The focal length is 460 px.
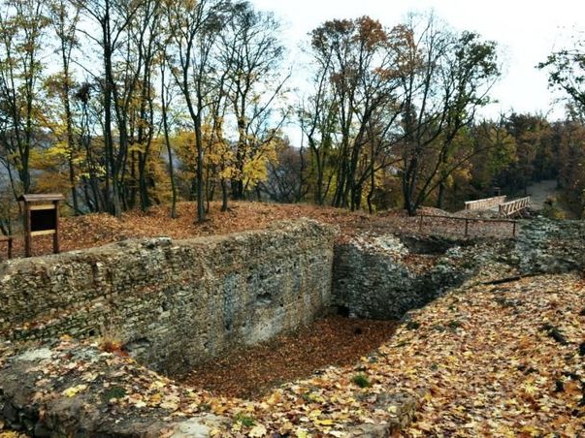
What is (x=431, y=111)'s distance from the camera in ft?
89.1

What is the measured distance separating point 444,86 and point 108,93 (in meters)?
18.3

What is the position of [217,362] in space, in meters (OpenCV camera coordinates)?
(-2.04, 3.94, 12.44)

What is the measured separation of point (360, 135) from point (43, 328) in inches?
823

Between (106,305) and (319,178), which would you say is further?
(319,178)

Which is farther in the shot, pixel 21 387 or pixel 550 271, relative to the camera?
pixel 550 271

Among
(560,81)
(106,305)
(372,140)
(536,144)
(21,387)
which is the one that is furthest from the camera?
(536,144)

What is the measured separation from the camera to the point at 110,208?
23.1 meters

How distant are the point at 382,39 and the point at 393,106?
162 inches

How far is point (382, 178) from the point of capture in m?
36.2

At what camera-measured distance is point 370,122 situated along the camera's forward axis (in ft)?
88.9

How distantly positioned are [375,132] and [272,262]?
1625cm

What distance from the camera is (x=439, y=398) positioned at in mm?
6648

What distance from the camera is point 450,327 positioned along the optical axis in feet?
34.5

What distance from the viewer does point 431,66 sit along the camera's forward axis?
25.3 meters

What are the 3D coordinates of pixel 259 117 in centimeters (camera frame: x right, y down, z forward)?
(-220, -674, 3031)

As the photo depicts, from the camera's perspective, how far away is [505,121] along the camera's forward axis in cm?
4996

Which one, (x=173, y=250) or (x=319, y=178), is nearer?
(x=173, y=250)

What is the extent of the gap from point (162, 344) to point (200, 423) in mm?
6786

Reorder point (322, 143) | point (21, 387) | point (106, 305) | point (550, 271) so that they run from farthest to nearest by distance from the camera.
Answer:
point (322, 143) > point (550, 271) > point (106, 305) > point (21, 387)

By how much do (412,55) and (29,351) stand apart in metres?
23.7

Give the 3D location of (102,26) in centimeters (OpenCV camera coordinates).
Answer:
(-772, -782, 1836)

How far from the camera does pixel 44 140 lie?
25.9 metres
